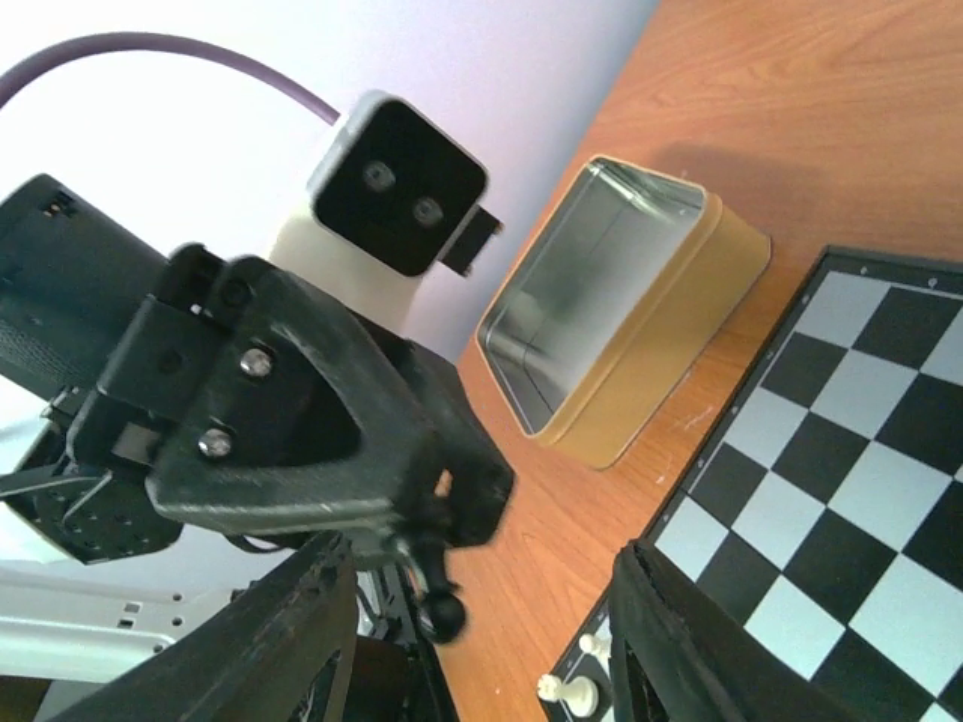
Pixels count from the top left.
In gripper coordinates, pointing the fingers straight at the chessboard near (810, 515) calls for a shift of 131 millimeters right and 93 millimeters down.
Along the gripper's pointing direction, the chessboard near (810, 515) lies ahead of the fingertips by 113 millimeters.
